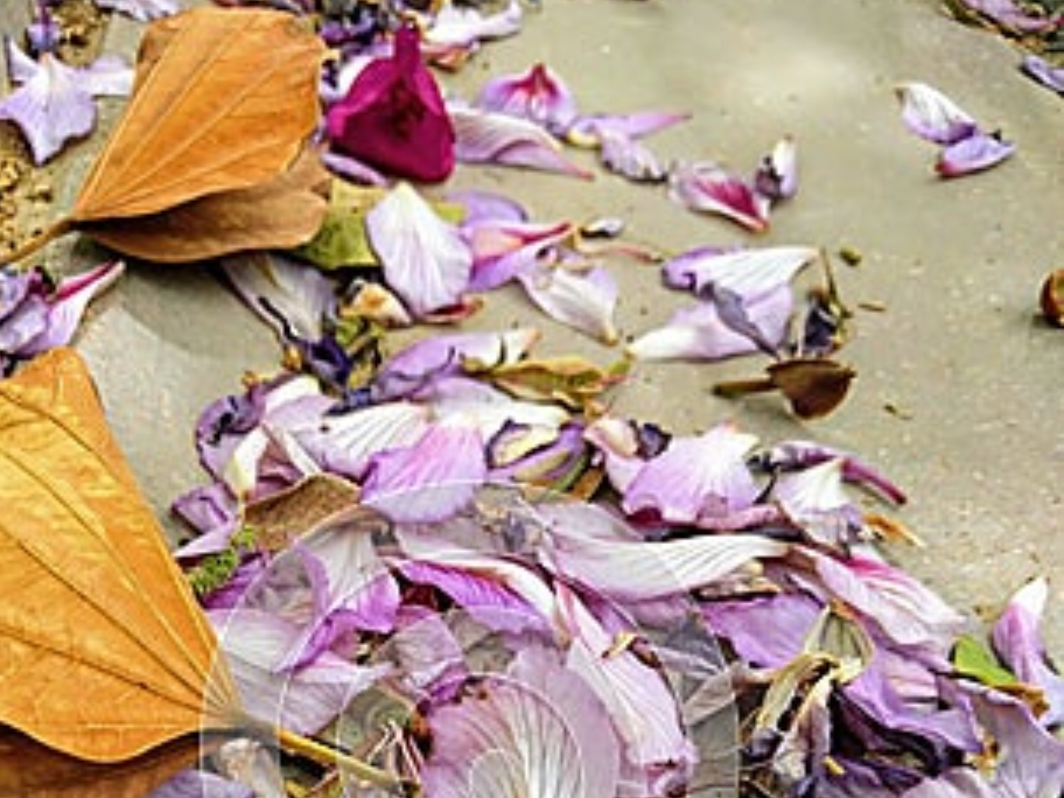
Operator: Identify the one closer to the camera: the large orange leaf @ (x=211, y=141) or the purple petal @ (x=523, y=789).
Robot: purple petal
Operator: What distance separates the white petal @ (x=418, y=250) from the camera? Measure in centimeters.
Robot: 59.1
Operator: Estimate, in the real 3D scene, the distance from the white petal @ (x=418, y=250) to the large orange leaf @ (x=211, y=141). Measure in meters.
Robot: 0.059
